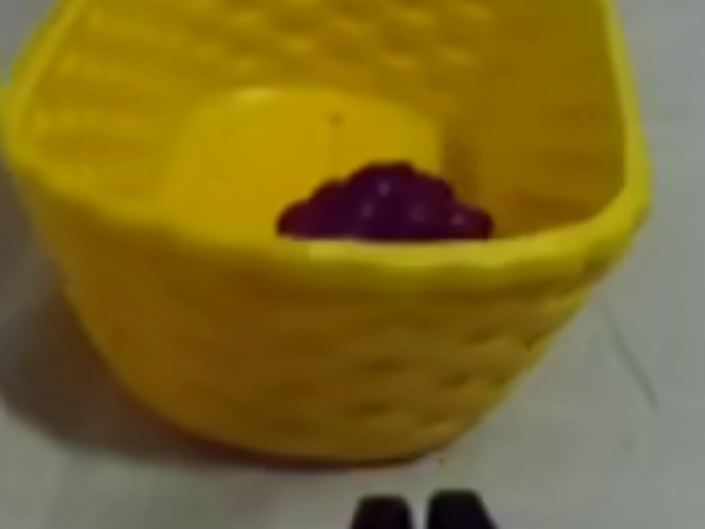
[request] If I'm looking through this camera, how far away is the yellow basket located at column 326, row 348, in centimeters?
[reply] approximately 28.0cm
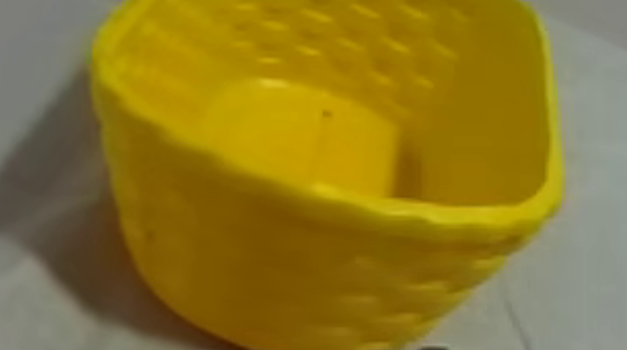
[request] If I'm looking through this camera, how far away is the basket located at column 315, row 141, in centimeters?
[reply] approximately 45.7cm
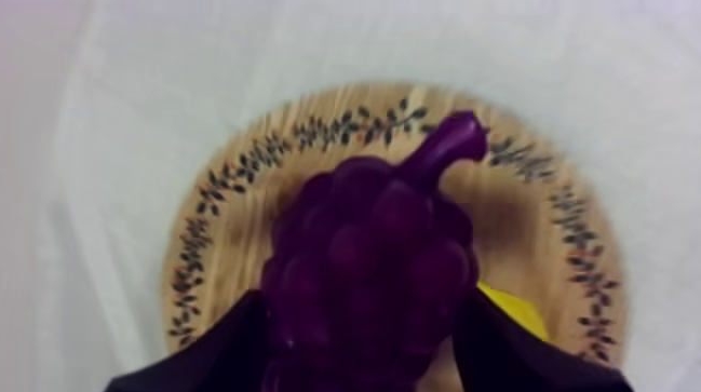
[request] If I'm looking through this camera, how far away is the spot at column 189, row 51, in centimeters?
[reply] approximately 29.7cm
